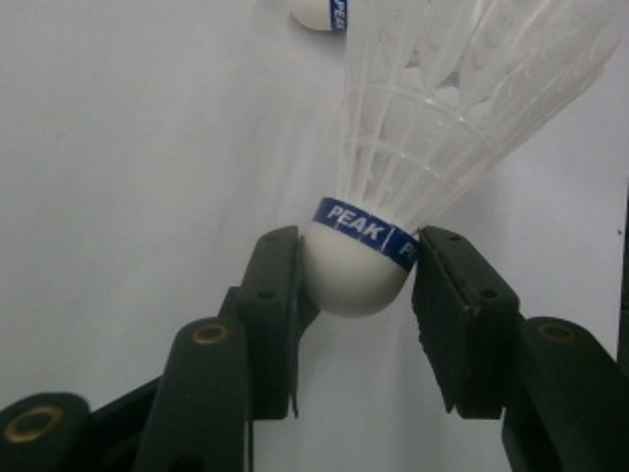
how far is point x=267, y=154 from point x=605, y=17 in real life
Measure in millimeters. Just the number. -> 97
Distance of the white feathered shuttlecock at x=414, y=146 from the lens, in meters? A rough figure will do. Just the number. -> 0.09
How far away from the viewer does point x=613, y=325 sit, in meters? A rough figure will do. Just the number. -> 0.15
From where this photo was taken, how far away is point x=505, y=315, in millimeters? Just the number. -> 73
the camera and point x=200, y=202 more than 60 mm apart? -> Yep.
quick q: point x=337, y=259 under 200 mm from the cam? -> Yep.
